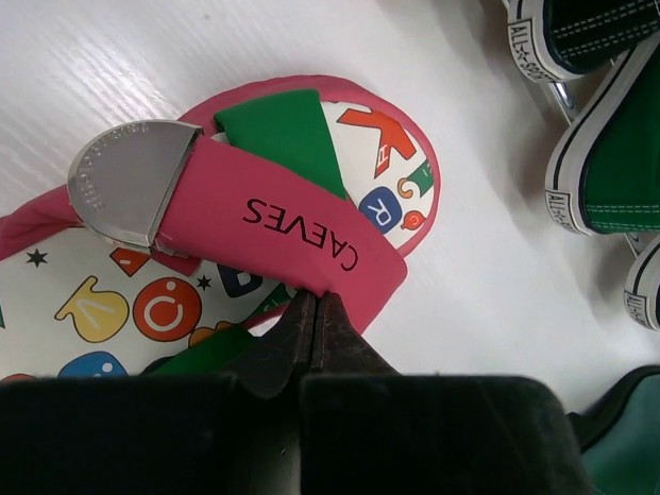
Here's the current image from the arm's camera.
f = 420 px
1. The spot at (486,337) closer than the red-pink flip-flop seen at (291,221)?
no
2. Can you tell me whether the spot at (437,266) or the spot at (429,181) is closer to the camera?
the spot at (429,181)
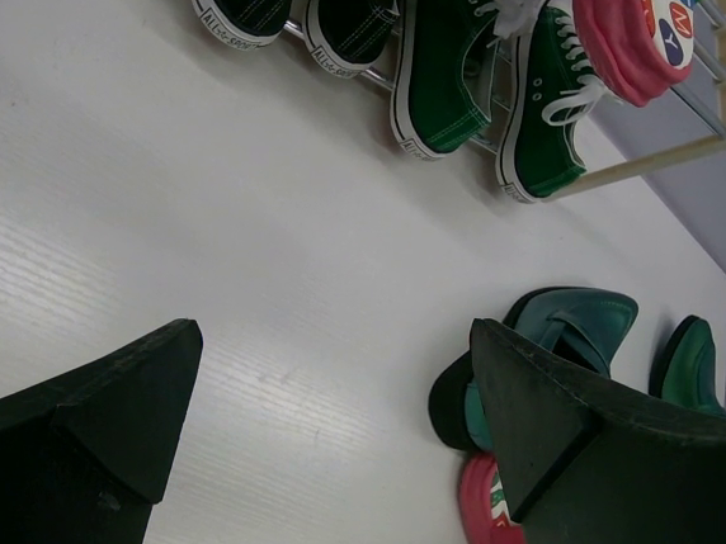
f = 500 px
3. The spot at (684,405) closer than the spot at (528,10)?
no
4. Can you tell me whether the spot at (593,36) or the spot at (375,336) is closer to the camera?
the spot at (593,36)
